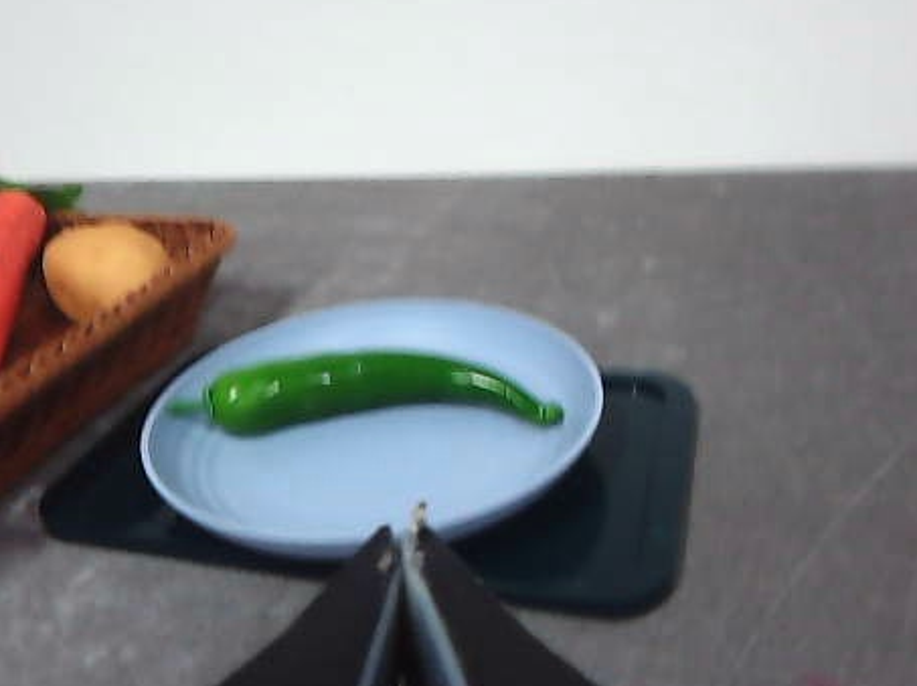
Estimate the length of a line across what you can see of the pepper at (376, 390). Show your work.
Physical span ≈ 14.5 cm
Opposite edges: (203, 395), (520, 386)
Apparent span = √((520 - 203)² + (395 - 386)²) = 317 px
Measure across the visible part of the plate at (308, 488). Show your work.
Physical span ≈ 19.2 cm
Opposite edges: (142, 464), (599, 388)
Apparent span = √((599 - 142)² + (464 - 388)²) = 463 px
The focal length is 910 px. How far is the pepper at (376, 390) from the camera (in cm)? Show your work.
Distance from the camera = focal length × physical span / apparent span = 910 × 14.5 / 317 = 41.6 cm
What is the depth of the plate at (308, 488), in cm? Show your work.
Distance from the camera = focal length × physical span / apparent span = 910 × 19.2 / 463 = 37.7 cm
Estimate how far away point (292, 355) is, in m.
0.468
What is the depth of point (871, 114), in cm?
66.8
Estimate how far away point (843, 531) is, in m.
0.339
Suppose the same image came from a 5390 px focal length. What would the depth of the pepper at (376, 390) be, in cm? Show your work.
Distance from the camera = focal length × physical span / apparent span = 5390 × 14.5 / 317 = 246.5 cm
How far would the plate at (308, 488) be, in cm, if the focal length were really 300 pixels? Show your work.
Distance from the camera = focal length × physical span / apparent span = 300 × 19.2 / 463 = 12.4 cm
